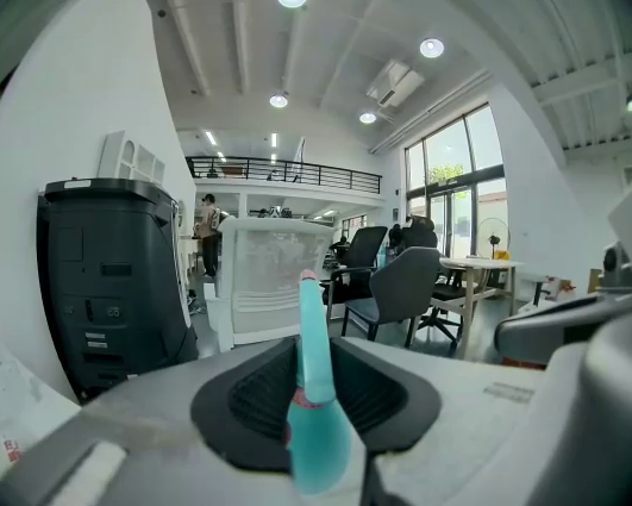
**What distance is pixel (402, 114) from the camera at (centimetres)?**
Estimated at 420.3 cm.

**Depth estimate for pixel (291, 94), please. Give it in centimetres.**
Roughly 438.4 cm from the viewpoint.

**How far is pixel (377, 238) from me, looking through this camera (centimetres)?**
It's about 133.9 cm away.

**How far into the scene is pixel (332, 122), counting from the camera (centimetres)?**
510.7 cm.

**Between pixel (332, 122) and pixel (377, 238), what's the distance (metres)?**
5.643 m or so.

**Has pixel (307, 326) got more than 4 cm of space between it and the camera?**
yes

